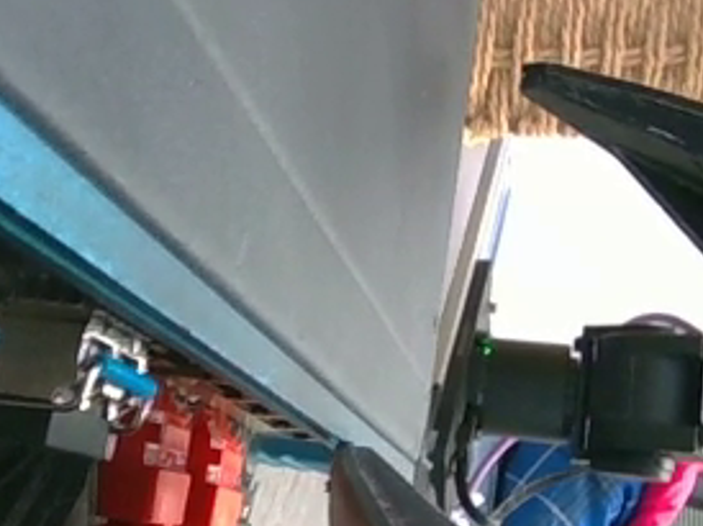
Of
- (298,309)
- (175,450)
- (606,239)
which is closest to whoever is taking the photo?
(298,309)

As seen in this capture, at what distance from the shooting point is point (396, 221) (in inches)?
6.54

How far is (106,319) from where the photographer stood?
0.086m

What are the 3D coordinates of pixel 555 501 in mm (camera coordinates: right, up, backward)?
(194, -230, -982)

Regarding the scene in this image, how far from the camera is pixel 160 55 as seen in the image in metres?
0.074

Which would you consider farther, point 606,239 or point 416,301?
point 606,239

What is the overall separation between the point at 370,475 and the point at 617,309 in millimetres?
871

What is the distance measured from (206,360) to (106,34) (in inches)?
1.46

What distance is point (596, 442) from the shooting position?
23.42 inches

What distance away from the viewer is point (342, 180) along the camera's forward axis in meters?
0.130

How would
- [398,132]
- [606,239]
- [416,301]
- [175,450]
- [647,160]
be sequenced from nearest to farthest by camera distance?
1. [175,450]
2. [398,132]
3. [416,301]
4. [647,160]
5. [606,239]

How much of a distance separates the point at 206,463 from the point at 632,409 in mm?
474

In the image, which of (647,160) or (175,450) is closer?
(175,450)

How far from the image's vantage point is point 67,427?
8.7 centimetres

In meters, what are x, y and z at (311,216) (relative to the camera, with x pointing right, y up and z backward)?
(-0.005, 0.005, -0.118)

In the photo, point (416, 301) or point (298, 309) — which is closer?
point (298, 309)

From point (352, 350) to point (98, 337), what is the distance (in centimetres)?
6.2

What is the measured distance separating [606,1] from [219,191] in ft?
1.217

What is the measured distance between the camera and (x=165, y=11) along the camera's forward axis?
0.075m

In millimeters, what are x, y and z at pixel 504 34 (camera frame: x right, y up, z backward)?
(63, 95, -440)

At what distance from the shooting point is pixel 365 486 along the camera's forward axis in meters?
0.119

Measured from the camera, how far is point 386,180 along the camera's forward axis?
15.7cm
